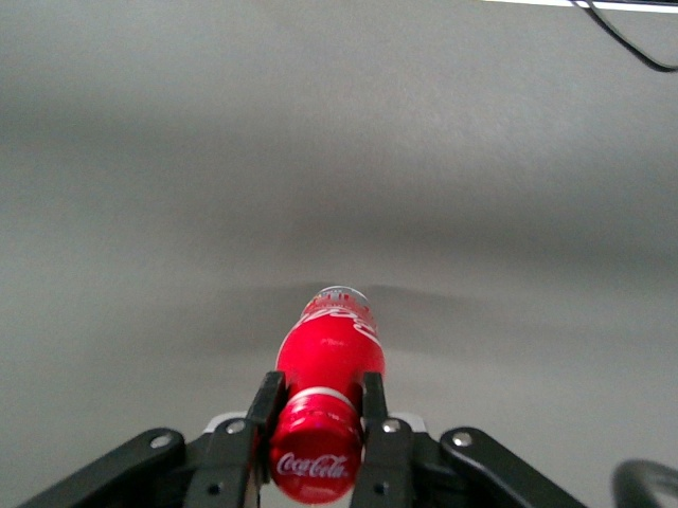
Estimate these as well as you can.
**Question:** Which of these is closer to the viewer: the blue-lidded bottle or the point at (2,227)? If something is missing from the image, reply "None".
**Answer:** None

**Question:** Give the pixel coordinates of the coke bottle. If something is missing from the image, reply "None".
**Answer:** (328,365)

